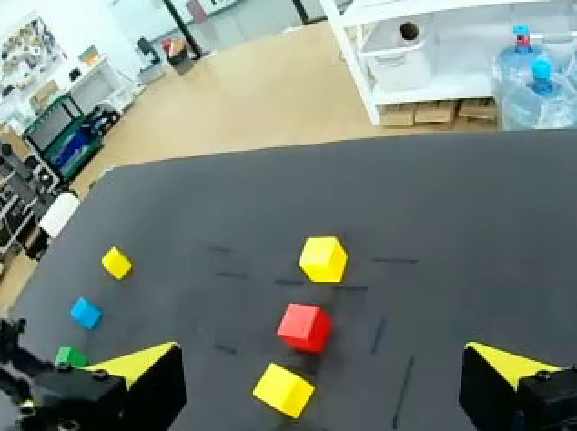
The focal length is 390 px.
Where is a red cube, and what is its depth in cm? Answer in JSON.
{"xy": [306, 326], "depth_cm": 29.7}
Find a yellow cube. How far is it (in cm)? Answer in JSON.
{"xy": [281, 390], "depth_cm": 26.6}
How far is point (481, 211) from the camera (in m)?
0.345
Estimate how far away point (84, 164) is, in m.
3.575
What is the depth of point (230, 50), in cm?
399.2
